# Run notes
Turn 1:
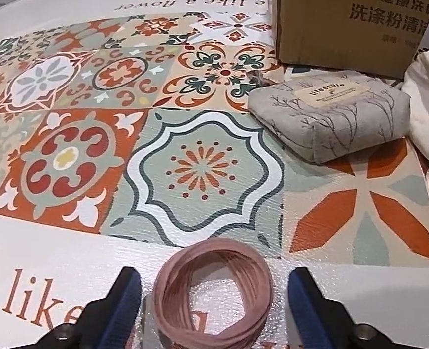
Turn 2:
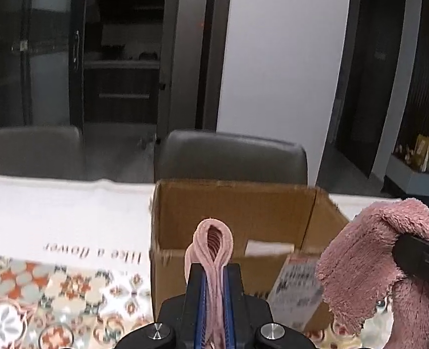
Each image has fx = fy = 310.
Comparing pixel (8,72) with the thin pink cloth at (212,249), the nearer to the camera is the thin pink cloth at (212,249).
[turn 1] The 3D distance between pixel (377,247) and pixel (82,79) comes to 26 cm.
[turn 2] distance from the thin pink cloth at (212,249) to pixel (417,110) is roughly 288 cm
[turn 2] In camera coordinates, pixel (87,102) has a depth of 324 cm.
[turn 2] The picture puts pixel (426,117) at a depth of 228 cm.
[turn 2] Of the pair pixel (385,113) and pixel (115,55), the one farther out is pixel (115,55).
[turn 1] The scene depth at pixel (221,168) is 17 cm.
